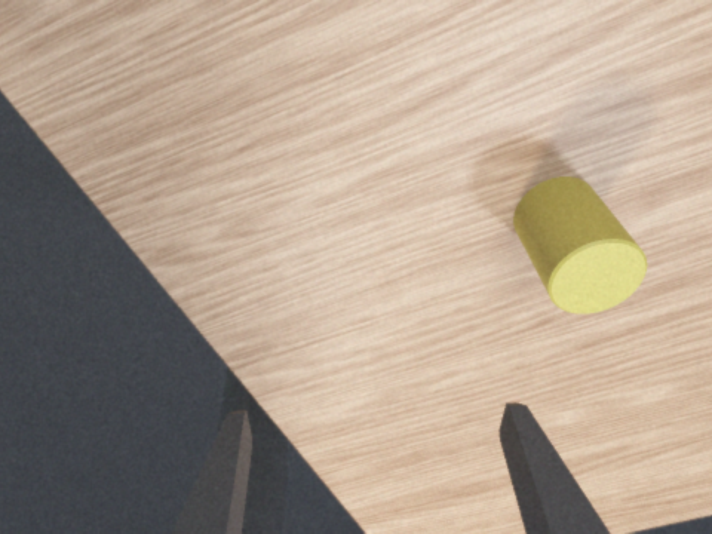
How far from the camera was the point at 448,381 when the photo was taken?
33.0 cm

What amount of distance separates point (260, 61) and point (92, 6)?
6.1 cm

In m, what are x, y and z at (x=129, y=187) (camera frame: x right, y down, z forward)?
(-0.099, -0.035, 0.235)

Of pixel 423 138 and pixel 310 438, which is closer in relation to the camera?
pixel 423 138

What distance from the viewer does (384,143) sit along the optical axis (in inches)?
9.06

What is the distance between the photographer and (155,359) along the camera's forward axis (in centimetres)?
157.1

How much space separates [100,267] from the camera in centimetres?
135.4

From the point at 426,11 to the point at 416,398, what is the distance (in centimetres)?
22.4

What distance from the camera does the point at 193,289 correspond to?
0.896 feet

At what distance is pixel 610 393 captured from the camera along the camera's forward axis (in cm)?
34.6

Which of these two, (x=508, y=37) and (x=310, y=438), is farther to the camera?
(x=310, y=438)

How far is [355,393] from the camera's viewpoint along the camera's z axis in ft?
1.088

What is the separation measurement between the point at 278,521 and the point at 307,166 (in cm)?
46.2

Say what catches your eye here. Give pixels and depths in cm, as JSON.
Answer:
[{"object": "cylinder", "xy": [577, 246], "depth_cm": 20.9}]

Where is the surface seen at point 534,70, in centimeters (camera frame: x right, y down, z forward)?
(7.0, -7.7, 21.5)

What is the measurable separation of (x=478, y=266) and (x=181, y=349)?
55.74 inches

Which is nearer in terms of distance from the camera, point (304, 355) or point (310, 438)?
point (304, 355)

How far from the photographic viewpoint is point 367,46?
0.205 metres
